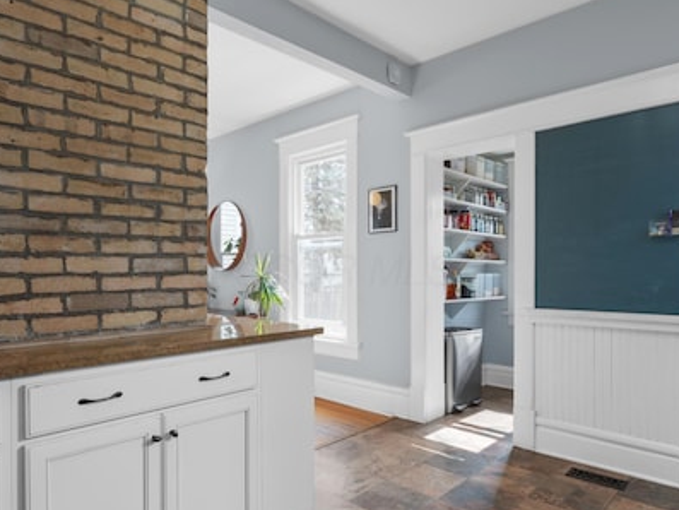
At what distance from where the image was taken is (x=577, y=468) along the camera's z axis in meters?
2.91

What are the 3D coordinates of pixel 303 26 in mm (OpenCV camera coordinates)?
(-218, -1396, 3125)

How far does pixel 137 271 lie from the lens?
2051mm

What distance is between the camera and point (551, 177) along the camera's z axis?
3.17 m

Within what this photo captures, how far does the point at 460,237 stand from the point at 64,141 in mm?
3447

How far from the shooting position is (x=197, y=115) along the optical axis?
2297mm

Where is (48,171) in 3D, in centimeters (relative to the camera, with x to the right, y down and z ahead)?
(-105, -30, 183)

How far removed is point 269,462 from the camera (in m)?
2.02

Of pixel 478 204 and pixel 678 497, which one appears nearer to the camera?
pixel 678 497

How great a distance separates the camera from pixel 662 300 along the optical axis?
272cm

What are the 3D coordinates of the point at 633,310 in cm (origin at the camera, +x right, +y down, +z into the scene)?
(167, 32, 283)

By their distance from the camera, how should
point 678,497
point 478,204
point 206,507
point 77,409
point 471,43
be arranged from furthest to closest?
1. point 478,204
2. point 471,43
3. point 678,497
4. point 206,507
5. point 77,409

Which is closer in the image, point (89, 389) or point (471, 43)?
point (89, 389)

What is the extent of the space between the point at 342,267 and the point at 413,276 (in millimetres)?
820

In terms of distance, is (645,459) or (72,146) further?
(645,459)

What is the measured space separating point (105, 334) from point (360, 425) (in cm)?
232

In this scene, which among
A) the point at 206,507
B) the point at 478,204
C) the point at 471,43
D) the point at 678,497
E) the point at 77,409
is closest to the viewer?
the point at 77,409

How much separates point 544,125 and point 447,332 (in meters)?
1.76

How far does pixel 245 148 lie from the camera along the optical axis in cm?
545

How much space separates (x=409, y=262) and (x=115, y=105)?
8.09 feet

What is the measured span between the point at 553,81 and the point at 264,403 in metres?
2.62

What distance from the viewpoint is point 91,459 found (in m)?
1.52

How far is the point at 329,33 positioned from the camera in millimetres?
3279
